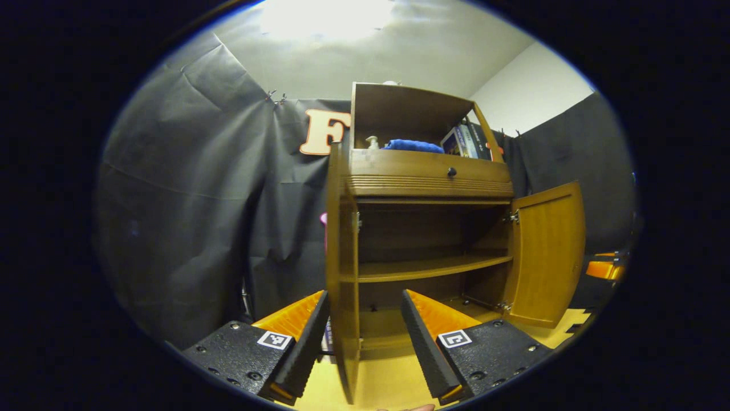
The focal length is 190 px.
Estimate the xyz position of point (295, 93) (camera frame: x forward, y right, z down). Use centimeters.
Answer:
(139.8, -70.2, -131.7)

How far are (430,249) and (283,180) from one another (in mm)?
753

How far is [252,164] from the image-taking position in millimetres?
593

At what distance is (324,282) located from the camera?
2.401 ft

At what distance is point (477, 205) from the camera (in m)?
0.505

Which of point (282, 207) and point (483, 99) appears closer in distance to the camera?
point (282, 207)

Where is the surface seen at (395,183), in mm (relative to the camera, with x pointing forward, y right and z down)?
(444, 77, -71)

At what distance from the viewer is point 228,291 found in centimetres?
43.6

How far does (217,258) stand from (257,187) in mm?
341

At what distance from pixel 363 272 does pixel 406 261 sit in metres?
0.247

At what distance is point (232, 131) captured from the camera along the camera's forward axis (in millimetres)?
512

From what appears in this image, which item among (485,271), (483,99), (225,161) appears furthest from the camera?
(483,99)

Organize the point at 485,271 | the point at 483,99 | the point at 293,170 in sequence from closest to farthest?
the point at 485,271, the point at 293,170, the point at 483,99

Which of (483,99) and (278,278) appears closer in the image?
(278,278)

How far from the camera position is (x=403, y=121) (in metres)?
0.780

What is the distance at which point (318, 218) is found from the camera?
782 millimetres

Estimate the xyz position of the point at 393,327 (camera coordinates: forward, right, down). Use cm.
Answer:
(54.7, 10.8, 51.3)

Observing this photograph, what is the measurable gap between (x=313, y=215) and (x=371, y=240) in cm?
28.0

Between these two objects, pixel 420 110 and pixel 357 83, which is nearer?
pixel 357 83

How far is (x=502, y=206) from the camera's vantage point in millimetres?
523

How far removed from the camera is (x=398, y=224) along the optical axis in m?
0.776

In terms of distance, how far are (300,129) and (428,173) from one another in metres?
0.702

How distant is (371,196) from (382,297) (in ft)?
1.930
